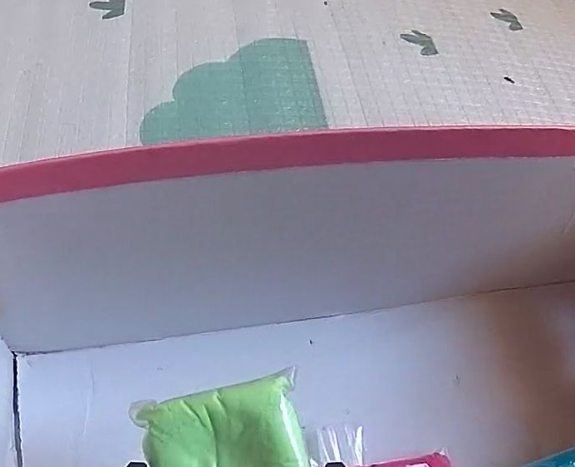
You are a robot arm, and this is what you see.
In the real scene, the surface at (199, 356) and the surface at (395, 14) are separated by 0.271 m, point to point.
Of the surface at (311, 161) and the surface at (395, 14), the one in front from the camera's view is the surface at (311, 161).
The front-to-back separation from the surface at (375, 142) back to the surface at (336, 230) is 0.030 m.
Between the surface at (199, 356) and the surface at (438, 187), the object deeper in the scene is the surface at (199, 356).
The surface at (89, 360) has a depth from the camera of 0.229 m.
